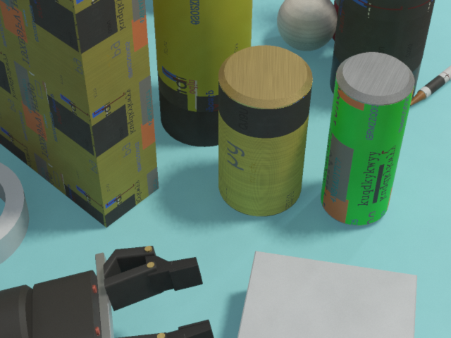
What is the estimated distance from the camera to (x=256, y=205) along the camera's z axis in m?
0.673

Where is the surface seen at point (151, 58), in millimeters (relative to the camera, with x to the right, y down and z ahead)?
(-68, -102, 817)

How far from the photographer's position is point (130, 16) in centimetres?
57.0

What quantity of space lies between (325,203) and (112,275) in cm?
19.7

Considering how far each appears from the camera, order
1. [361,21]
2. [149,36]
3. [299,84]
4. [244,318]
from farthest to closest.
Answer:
[149,36] > [361,21] > [299,84] > [244,318]

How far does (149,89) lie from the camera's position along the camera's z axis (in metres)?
0.627

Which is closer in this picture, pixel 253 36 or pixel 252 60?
pixel 252 60

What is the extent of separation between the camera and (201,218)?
68.6cm

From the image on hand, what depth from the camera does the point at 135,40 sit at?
1.925ft

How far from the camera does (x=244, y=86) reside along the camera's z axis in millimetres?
607

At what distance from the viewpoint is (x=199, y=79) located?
0.685 m

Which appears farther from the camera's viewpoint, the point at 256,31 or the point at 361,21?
the point at 256,31

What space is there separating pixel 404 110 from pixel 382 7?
0.121m

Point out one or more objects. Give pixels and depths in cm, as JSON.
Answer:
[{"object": "can", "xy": [365, 136], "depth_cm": 60.7}]

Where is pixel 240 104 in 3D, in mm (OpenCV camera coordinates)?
(10, -44, 603)

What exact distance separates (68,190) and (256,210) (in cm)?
14.7

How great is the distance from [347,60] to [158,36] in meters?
0.156

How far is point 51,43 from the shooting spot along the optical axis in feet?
1.882
